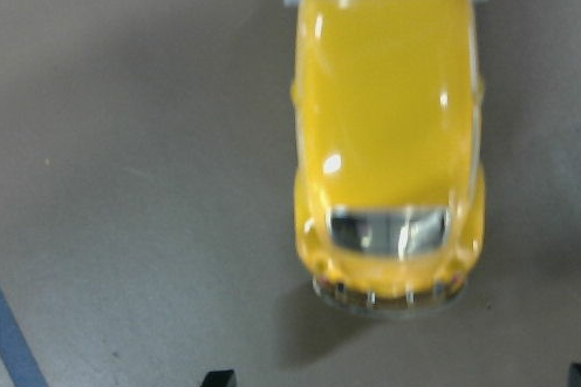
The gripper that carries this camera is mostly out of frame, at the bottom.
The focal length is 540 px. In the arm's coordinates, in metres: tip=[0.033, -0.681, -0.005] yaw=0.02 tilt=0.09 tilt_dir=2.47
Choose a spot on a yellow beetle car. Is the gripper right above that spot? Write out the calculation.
Yellow beetle car: pixel (389, 189)
Where the gripper would land: (399, 383)
Error right in the picture ~ -0.001 m
Error up in the picture ~ 0.059 m
Picture right, in the arm's axes = (cos(yaw), sin(yaw)) = (cos(0.02), sin(0.02)) = (1.000, 0.020)
Picture up, in the arm's axes = (-sin(yaw), cos(yaw)) = (-0.020, 1.000)
Move = error right * picture right + error up * picture up = -0.001 * (1.000, 0.020) + 0.059 * (-0.020, 1.000) = (-0.002, 0.059) m
Goal = tip + move = (0.033, -0.681) + (-0.002, 0.059) = (0.031, -0.622) m
Distance to move = sqrt((-0.002)**2 + 0.059**2) = 0.059 m
Lined up (within 0.02 m)? 0.059 >= 0.02, so no
